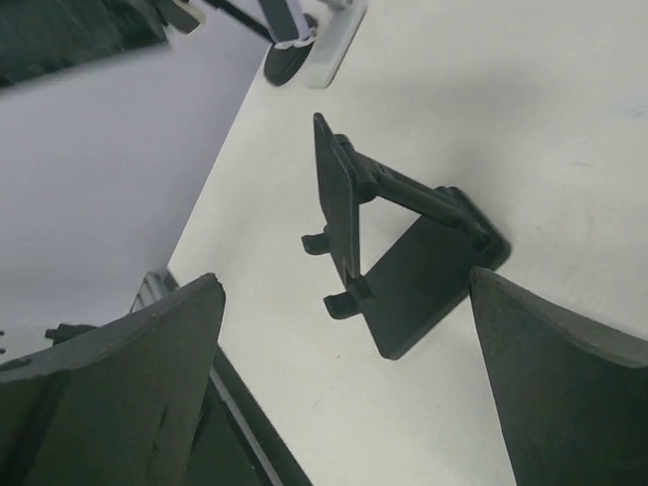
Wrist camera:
[request] To get my fingers lined up with the stand at pixel (x=418, y=281), which way and how far do I move sideways?
1) right: 4.8 cm 2) left: 4.8 cm
[reply] 1) right: 4.8 cm
[request] Along the approach vector, what's the offset from the TCP to the stand at pixel (x=418, y=281)?
1) 15.6 cm 2) 7.6 cm
[reply] 2) 7.6 cm
